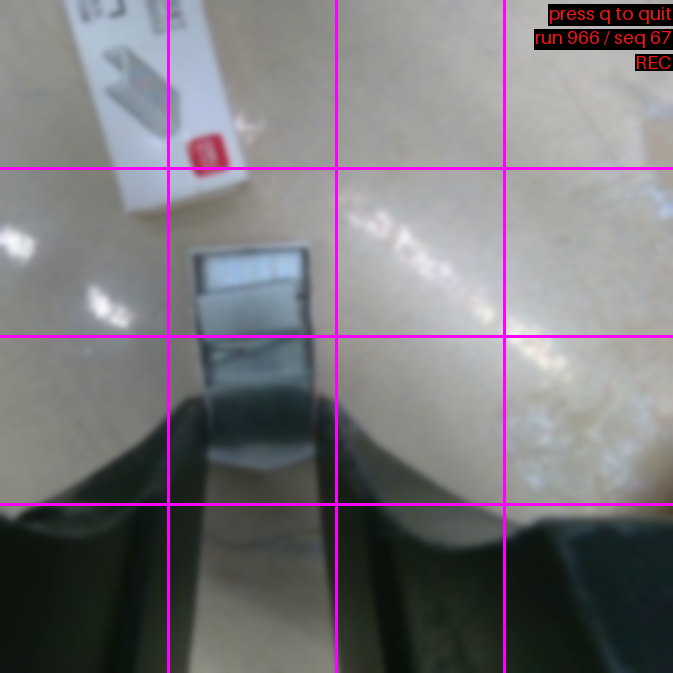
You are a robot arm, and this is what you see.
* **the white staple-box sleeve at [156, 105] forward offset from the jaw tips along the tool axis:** 4.1 cm
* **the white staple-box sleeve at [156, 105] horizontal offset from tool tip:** 2.4 cm to the left
